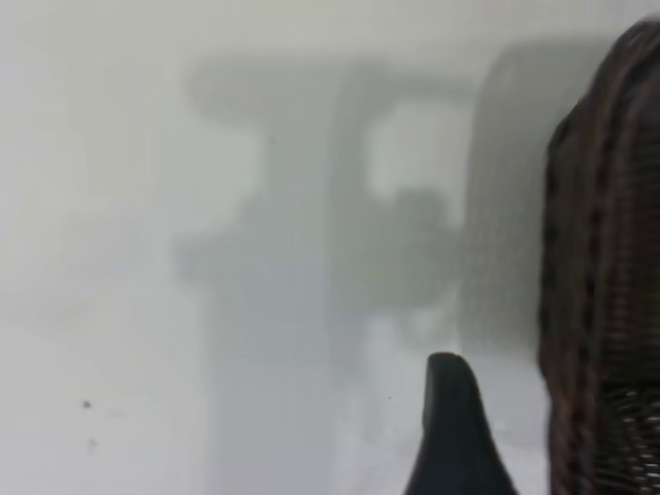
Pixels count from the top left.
Point (37,395) has a depth from the camera of 32.0 cm.
Point (360,15) is at a depth of 30.0 cm.
Going straight from point (37,395) to point (586,374) covers 25.8 cm.
Measured from the camera, the farther of point (586,374) and point (129,194) is point (129,194).
From point (129,194) to point (307,37) it is 11.4 cm.
